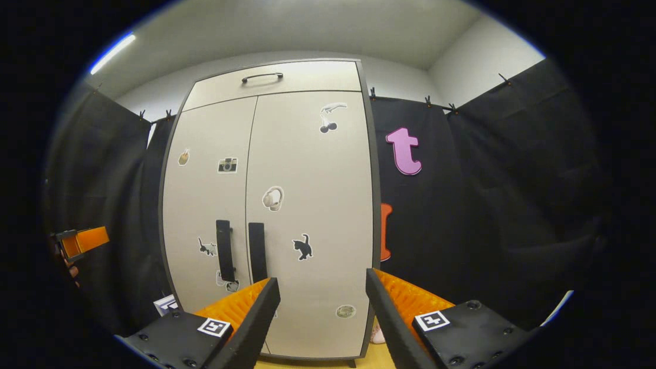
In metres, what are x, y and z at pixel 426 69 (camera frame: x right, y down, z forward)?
(1.319, -1.761, 1.791)

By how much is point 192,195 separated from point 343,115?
1.365ft

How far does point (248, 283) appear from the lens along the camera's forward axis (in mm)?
335

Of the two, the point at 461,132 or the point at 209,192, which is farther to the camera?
the point at 461,132

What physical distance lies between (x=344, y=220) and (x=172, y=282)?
1.723ft

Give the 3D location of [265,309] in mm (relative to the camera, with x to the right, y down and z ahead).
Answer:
(-42, 97, 97)

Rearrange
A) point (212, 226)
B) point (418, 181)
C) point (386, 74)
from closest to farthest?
point (212, 226) < point (418, 181) < point (386, 74)

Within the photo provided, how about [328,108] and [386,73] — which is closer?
[328,108]

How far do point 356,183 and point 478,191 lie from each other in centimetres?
89.4

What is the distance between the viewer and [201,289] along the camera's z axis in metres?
0.324

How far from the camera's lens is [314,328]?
1.024 ft

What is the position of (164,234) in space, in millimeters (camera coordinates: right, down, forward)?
(-430, 140, 340)

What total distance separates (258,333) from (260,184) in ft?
1.095

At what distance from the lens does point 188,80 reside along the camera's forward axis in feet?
4.247

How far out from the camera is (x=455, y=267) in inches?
29.82

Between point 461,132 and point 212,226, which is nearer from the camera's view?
point 212,226

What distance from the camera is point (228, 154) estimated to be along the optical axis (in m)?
0.387

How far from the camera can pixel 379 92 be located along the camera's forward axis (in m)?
1.521

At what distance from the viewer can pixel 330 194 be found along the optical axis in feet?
1.206

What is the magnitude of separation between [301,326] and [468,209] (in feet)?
3.334

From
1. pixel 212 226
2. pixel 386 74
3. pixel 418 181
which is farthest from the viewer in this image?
pixel 386 74

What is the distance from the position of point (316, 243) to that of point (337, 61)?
0.589 m

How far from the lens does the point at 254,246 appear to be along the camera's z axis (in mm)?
320
